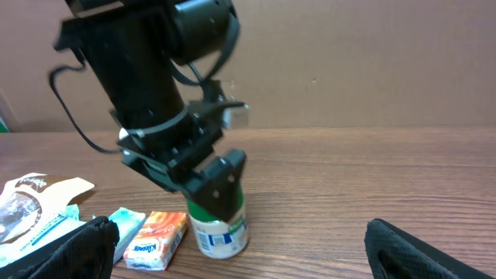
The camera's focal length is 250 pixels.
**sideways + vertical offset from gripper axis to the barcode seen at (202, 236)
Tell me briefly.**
Just 4.9 cm left and 14.7 cm down.

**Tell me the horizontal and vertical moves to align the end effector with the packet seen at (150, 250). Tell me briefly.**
11.1 cm left and 16.7 cm down in the tool frame.

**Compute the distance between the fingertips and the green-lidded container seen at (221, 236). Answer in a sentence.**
I'd put it at 20.0 cm.

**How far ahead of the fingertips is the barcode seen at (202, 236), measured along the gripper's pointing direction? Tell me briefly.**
13.9 cm along the approach axis.

